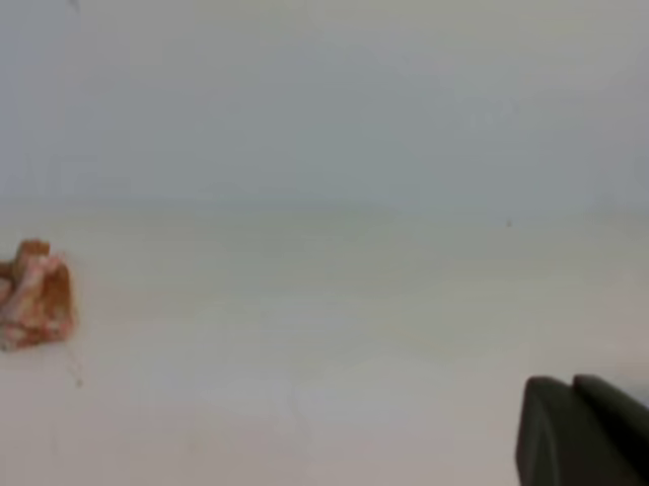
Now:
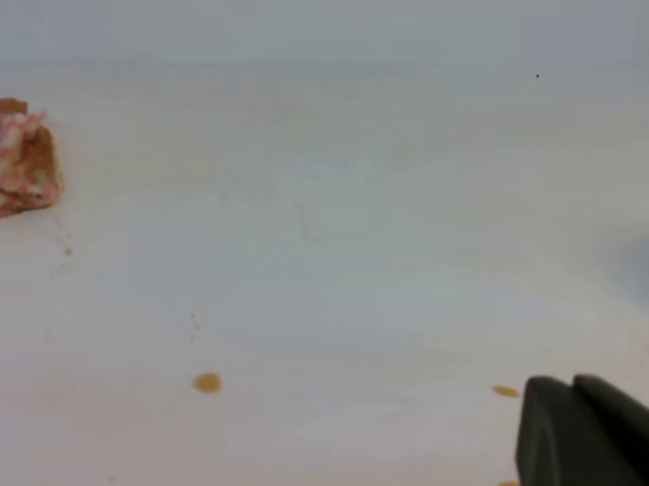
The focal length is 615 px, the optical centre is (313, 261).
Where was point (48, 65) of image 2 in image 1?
[68, 202]
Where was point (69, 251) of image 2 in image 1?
[80, 382]
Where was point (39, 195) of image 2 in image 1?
[56, 330]
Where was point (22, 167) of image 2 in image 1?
[42, 304]
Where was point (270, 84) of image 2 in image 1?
[267, 224]
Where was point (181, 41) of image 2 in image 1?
[189, 183]
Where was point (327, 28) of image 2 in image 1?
[319, 176]
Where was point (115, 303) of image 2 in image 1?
[119, 436]
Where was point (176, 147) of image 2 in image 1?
[181, 283]
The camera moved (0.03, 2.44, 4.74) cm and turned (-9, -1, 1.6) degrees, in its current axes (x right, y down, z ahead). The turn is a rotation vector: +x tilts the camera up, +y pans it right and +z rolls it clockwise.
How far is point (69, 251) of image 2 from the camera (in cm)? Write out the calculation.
Match in image 1: (80, 382)
Lens distortion: small
With the camera's turn undone = (80, 382) rotated by (9, 1, -1.6) degrees = (99, 290)
Disparity in y = 290 - 251 = 39 px
Pixels from centre = 290 - 261 = 29 px
Depth = (focal length × move down - pixels from centre × move ahead) / disparity = (615 × 2.44 - 29 × 4.74) / 39 = (1500.6 - 137.46) / 39 = 1363.14 / 39 = 35.0 cm
